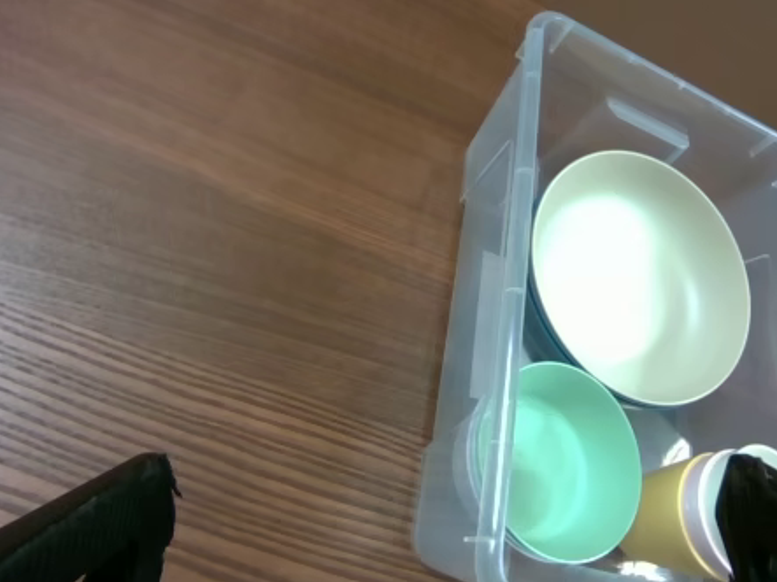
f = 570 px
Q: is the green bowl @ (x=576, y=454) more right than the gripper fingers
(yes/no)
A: Yes.
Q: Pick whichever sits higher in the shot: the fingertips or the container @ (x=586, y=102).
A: The container @ (x=586, y=102).
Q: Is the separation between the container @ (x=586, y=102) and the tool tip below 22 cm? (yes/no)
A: No.
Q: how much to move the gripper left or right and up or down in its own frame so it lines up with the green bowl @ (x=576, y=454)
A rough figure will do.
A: Right 9 cm and down 21 cm.
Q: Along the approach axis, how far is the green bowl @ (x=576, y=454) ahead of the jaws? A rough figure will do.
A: 24 cm.
